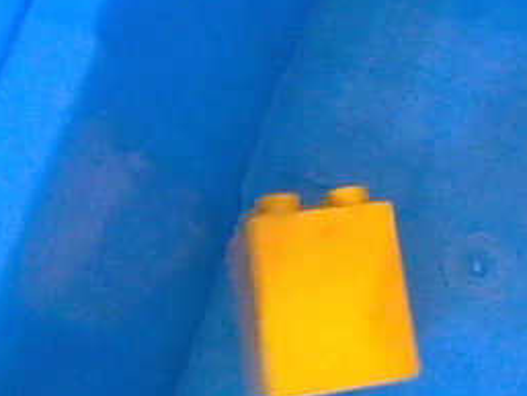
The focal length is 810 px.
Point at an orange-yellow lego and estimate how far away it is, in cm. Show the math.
Location: (325, 296)
Edges: (307, 209), (337, 393)
Apparent size = √((337 - 307)² + (393 - 209)²) = 186 px
Actual size ≈ 4.0 cm
Distance = focal length · actual size / apparent size = 810 · 4.0 / 186 = 17.4 cm
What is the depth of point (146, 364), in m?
0.170
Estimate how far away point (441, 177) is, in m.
0.211
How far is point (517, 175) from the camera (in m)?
0.211
